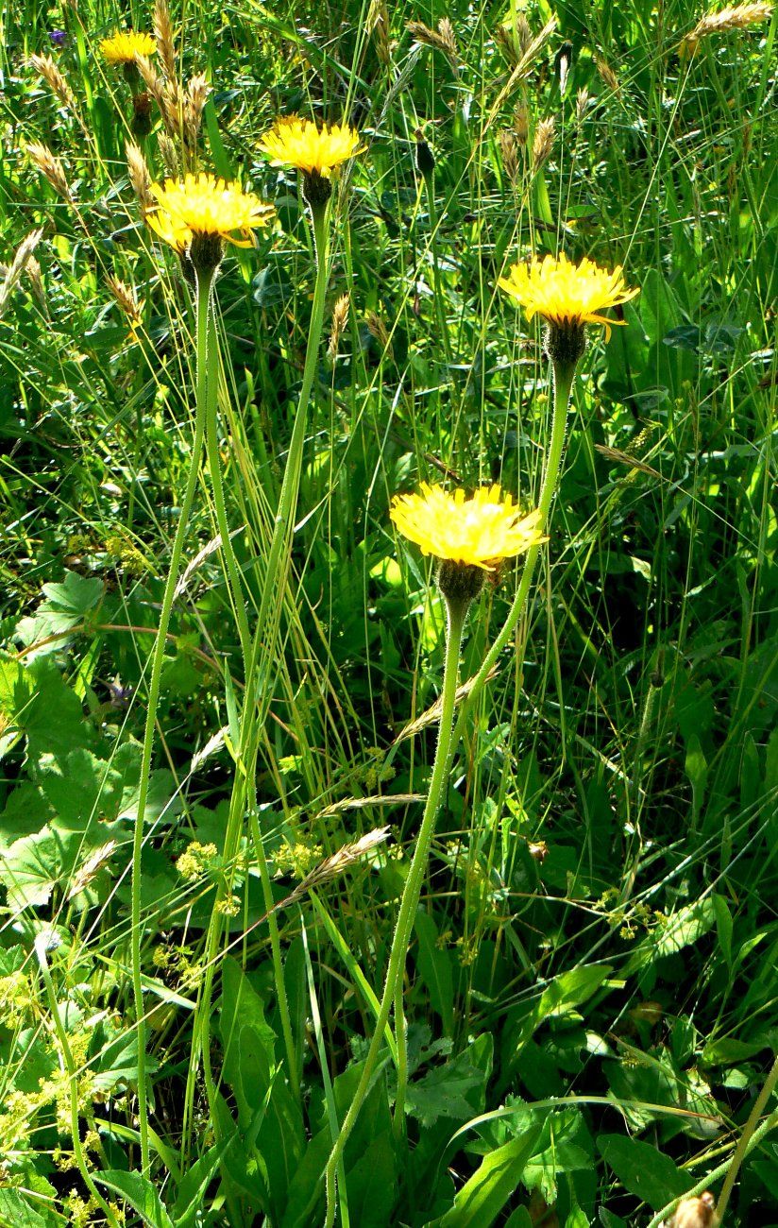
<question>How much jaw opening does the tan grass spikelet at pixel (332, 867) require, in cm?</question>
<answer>0.6</answer>
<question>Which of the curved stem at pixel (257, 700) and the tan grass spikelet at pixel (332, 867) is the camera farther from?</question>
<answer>curved stem</answer>
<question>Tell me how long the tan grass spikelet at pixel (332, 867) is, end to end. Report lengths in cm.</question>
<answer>4.9</answer>
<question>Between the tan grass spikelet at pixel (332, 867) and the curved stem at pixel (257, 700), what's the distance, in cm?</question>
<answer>11.0</answer>
